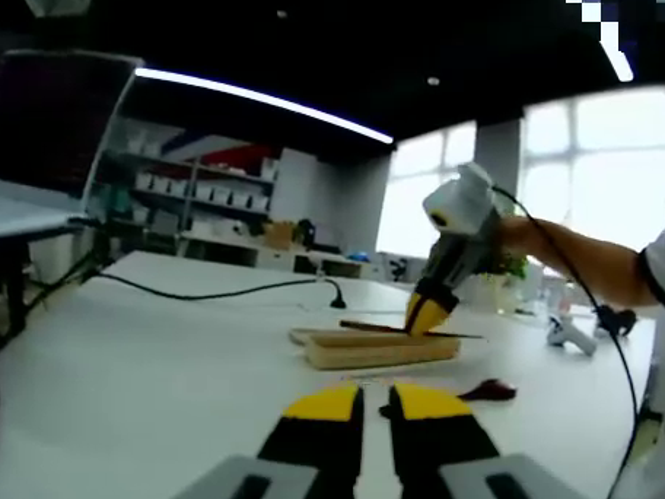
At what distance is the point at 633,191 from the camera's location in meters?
1.472

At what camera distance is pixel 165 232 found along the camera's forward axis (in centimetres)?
435.1

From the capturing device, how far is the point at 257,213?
503.1 cm

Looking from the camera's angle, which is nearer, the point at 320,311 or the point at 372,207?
the point at 320,311

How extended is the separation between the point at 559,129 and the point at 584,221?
96.2cm

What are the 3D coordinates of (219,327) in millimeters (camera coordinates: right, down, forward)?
(-160, 107, 396)

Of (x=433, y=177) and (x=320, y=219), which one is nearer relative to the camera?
(x=433, y=177)

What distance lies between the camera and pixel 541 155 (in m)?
2.330

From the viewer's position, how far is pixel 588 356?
0.410m

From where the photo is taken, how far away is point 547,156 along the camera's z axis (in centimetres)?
226.6

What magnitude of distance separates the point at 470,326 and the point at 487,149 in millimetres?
2922

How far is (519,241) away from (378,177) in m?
4.693

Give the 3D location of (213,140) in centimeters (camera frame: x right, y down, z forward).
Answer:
(-209.9, -184.3, 475.9)

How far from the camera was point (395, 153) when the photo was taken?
177.85 inches

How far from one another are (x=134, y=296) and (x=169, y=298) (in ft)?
0.221

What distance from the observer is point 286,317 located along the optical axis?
1.711 feet

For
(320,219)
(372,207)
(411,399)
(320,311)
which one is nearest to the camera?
(411,399)
